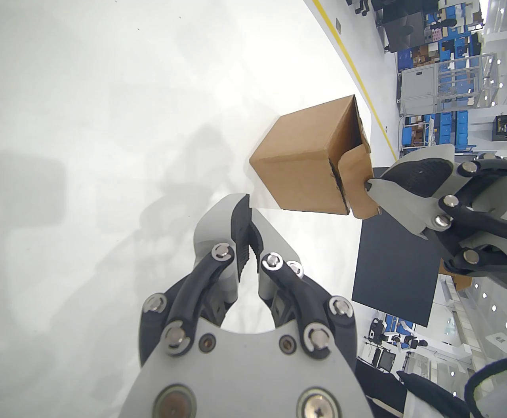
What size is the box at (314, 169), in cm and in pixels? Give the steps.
True size ~ 9.9 cm
Opposite edges: (264, 184), (369, 153)
Size in pixels = sqrt((369 - 264)**2 + (184 - 153)**2) = 109 px
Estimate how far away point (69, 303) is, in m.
0.098
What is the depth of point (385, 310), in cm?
90.5
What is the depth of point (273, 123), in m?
0.214
